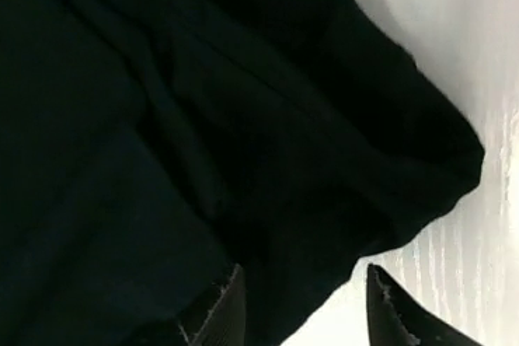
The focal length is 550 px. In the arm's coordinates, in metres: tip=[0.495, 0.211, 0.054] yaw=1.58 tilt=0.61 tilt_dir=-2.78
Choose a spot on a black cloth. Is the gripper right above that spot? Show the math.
Black cloth: at (121, 108)
Going straight down, the gripper lands at: (326, 239)
Error right in the image ≈ -0.070 m
Error up in the image ≈ 0.041 m
Image right, in the arm's axes = (cos(yaw), sin(yaw)) = (cos(1.58), sin(1.58)) = (-0.009, 1.000)
Image up, in the arm's axes = (-sin(yaw), cos(yaw)) = (-1.000, -0.009)
Move = error right × image right + error up × image up = -0.070 × (-0.009, 1.000) + 0.041 × (-1.000, -0.009) = (-0.040, -0.070) m
New position = tip + move = (0.495, 0.211) + (-0.040, -0.070) = (0.455, 0.141) m
Length of the move = √((-0.040)² + (-0.070)²) = 0.081 m
Lined up (within 0.02 m)? 0.081 ≥ 0.02, so no
